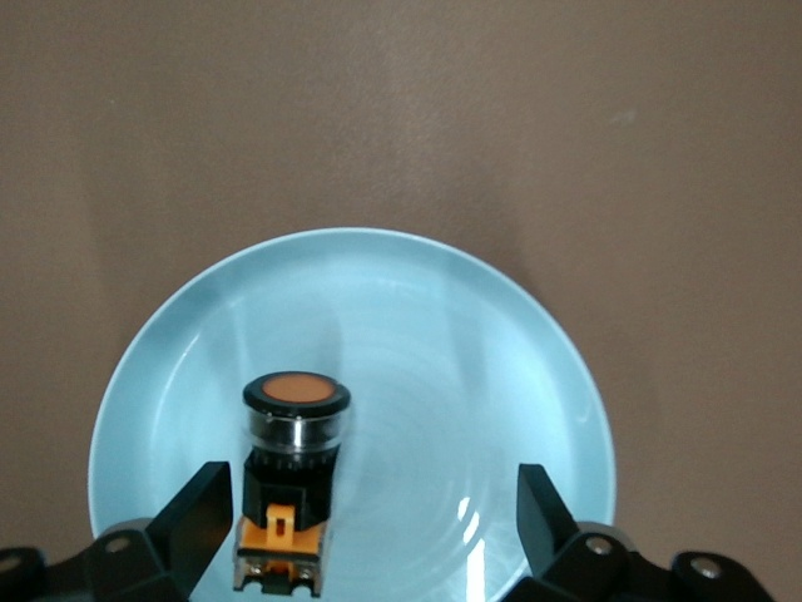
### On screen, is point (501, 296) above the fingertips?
Yes.

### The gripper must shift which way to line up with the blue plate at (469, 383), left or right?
Right.

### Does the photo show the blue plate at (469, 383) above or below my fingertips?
Above.

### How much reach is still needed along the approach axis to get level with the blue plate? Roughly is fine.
1 in.

